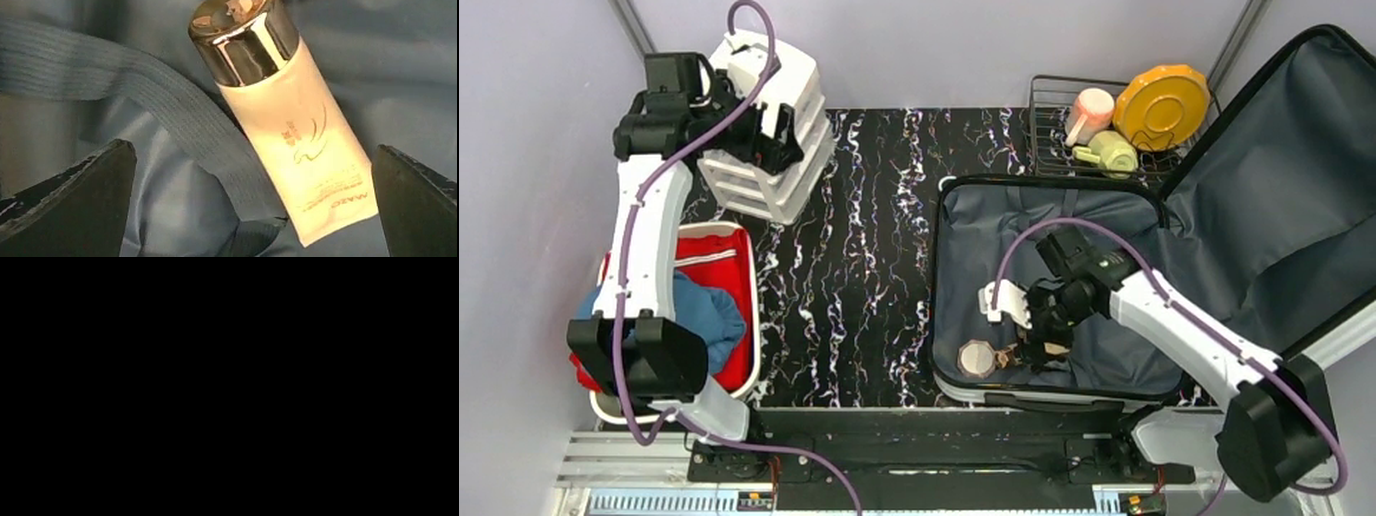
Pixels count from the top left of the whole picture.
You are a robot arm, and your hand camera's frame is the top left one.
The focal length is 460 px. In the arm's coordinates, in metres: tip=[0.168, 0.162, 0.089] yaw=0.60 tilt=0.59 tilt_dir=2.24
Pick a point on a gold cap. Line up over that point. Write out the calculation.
Gold cap: pixel (255, 49)
Going straight down, the gripper lands at: (255, 133)
Gap right in the image ~ 0.001 m
Gap up in the image ~ 0.035 m
Image right, in the arm's axes = (cos(yaw), sin(yaw)) = (cos(0.60), sin(0.60)) = (0.825, 0.565)
Image up, in the arm's axes = (-sin(yaw), cos(yaw)) = (-0.565, 0.825)
Move = gap right * image right + gap up * image up = 0.001 * (0.825, 0.565) + 0.035 * (-0.565, 0.825) = (-0.019, 0.029) m
New position = tip + move = (0.168, 0.162) + (-0.019, 0.029) = (0.149, 0.191) m
Distance to move = sqrt((-0.019)**2 + 0.029**2) = 0.035 m
Lined up already (within 0.02 m)? 0.035 >= 0.02, so no
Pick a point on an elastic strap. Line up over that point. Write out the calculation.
Elastic strap: pixel (100, 76)
Going straight down, the gripper lands at: (255, 133)
Gap right in the image ~ -0.050 m
Gap up in the image ~ 0.026 m
Image right, in the arm's axes = (cos(yaw), sin(yaw)) = (cos(0.60), sin(0.60)) = (0.825, 0.565)
Image up, in the arm's axes = (-sin(yaw), cos(yaw)) = (-0.565, 0.825)
Move = gap right * image right + gap up * image up = -0.050 * (0.825, 0.565) + 0.026 * (-0.565, 0.825) = (-0.056, -0.007) m
New position = tip + move = (0.168, 0.162) + (-0.056, -0.007) = (0.112, 0.155) m
Distance to move = sqrt((-0.056)**2 + (-0.007)**2) = 0.056 m
Lined up already (within 0.02 m)? 0.056 >= 0.02, so no
